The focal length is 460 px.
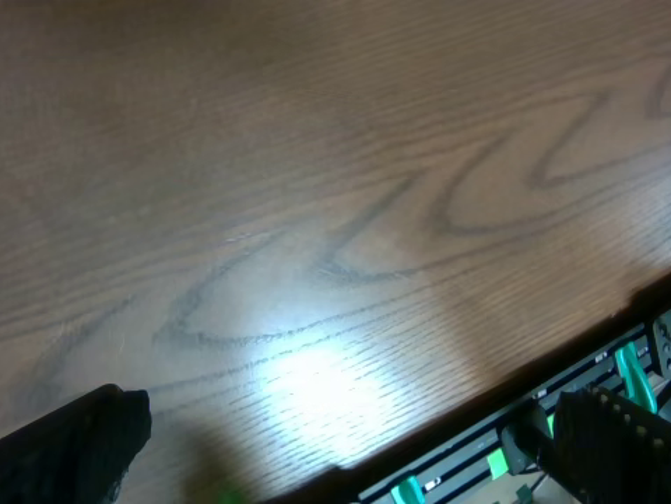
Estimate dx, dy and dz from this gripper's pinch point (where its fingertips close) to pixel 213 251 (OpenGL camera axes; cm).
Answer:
(-8.5, 3.4, -21.2)

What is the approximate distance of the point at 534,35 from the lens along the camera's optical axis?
0.351 m

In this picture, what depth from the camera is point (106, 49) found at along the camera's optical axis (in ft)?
0.895

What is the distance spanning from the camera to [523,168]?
1.199 feet

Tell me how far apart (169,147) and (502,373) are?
320 mm

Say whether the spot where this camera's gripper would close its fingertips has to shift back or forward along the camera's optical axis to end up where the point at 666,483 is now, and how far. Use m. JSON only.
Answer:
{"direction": "back", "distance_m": 0.027}

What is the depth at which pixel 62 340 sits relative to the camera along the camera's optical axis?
0.290m

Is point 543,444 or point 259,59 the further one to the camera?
point 543,444

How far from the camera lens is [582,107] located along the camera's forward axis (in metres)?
0.373

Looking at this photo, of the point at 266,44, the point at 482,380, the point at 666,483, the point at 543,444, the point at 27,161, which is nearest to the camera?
the point at 666,483

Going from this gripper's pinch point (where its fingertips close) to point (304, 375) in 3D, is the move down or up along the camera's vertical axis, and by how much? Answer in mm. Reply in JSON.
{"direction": "down", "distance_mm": 58}

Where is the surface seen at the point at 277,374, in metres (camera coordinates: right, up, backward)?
(-0.042, -0.089, -0.333)

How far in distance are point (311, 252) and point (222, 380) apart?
0.356 feet

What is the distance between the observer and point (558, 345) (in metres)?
0.404

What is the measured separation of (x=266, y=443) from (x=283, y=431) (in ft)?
0.047

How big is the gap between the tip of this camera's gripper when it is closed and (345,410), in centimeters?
27.3

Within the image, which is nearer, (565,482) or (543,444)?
(565,482)

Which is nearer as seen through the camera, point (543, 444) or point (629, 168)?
point (543, 444)

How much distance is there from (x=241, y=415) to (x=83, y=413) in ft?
0.868

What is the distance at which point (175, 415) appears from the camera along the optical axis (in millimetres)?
317

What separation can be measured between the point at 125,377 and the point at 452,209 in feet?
0.859

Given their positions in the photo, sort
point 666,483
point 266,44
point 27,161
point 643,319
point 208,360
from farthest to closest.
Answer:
point 643,319 → point 208,360 → point 266,44 → point 27,161 → point 666,483

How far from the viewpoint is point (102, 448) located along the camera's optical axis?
0.087 metres

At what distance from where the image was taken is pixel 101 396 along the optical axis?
0.288 ft

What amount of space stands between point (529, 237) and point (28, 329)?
36.8cm

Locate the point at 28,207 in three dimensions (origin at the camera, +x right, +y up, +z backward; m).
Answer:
(-0.181, 0.026, -0.274)

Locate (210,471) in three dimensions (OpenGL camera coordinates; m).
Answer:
(-0.090, -0.158, -0.329)
